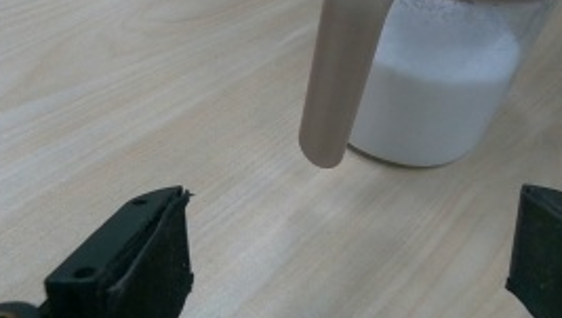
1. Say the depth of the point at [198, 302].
14.4 centimetres
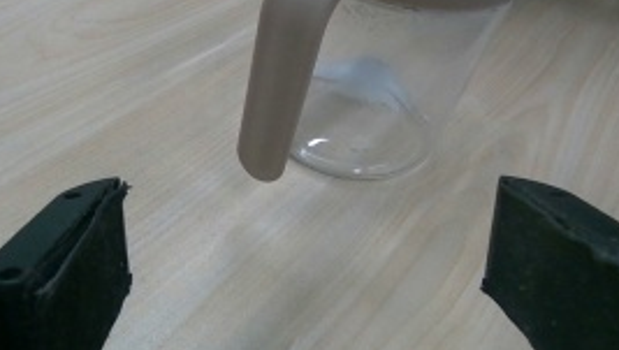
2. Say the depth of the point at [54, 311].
6.4 centimetres
